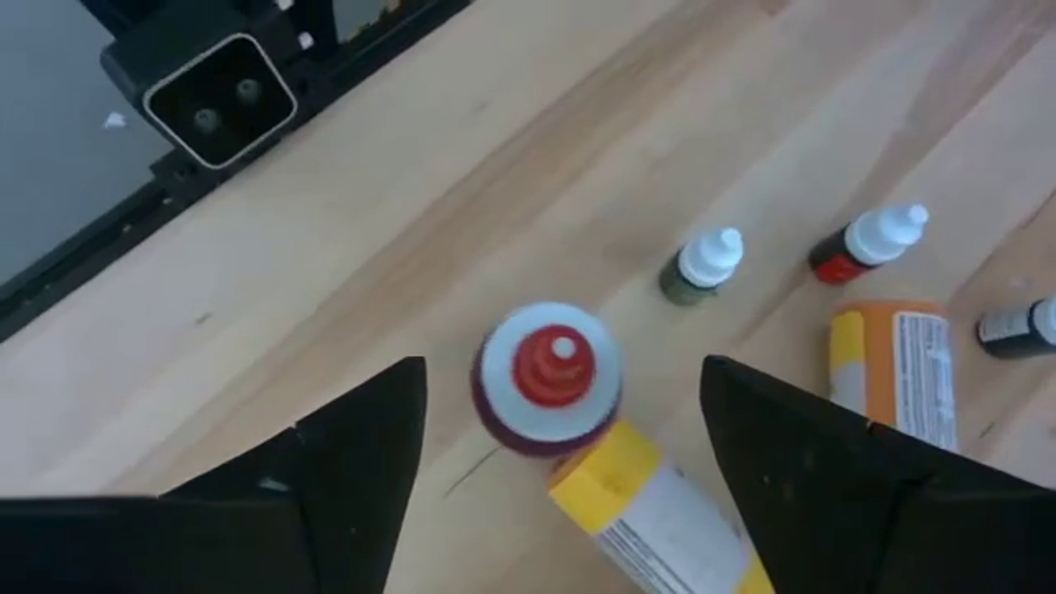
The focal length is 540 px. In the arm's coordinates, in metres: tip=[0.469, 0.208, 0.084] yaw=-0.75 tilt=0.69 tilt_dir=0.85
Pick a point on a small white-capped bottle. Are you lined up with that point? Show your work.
Small white-capped bottle: pixel (702, 266)
Where the gripper would land if lowered straight down: (580, 388)
Error right in the image ~ 0.044 m
Error up in the image ~ 0.048 m
Image right, in the arm's axes = (cos(yaw), sin(yaw)) = (cos(-0.75), sin(-0.75)) = (0.732, -0.682)
Image up, in the arm's axes = (-sin(yaw), cos(yaw)) = (0.682, 0.732)
Move = error right * image right + error up * image up = 0.044 * (0.732, -0.682) + 0.048 * (0.682, 0.732) = (0.065, 0.005) m
New position = tip + move = (0.469, 0.208) + (0.065, 0.005) = (0.534, 0.213) m
Length of the move = sqrt(0.065**2 + 0.005**2) = 0.065 m
Lined up (within 0.02 m)? 0.065 >= 0.02, so no
